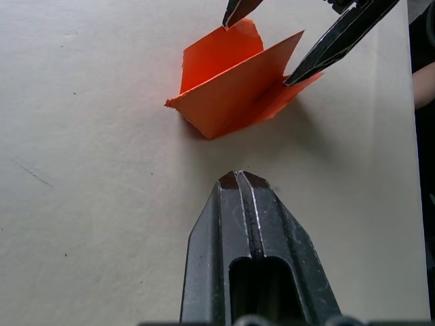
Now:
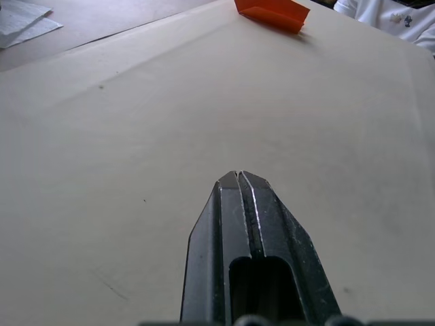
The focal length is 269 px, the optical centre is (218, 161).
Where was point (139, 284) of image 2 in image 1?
[67, 178]
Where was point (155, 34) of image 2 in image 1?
out of view
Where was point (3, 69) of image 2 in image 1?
out of view
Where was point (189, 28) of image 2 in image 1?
out of view
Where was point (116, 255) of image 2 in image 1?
[41, 151]
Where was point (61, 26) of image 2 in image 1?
out of view
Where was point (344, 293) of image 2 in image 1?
hidden
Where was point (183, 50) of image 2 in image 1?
out of view
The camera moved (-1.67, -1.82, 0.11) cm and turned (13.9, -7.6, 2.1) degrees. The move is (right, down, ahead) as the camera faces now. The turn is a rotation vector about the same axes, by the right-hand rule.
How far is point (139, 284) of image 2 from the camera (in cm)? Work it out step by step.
Match in image 1: (67, 178)
Lens distortion: small
Without the rotation = (67, 178) rotated by (-13.9, 7.6, -2.1) degrees = (107, 248)
Parallax in y = 248 - 284 = -36 px
Pixels from centre = 248 - 161 = 87 px
Depth = (focal length * move down - pixels from centre * move ahead) / parallax = (269 * (-1.82) - 87 * 0.11) / (-36) = (-489.58 - 9.57) / (-36) = -499.15 / (-36) = 13.9 cm
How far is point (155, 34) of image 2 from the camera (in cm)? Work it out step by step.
Match in image 1: out of view, so can't triangulate
Depth by eye ≈ 31.4 cm
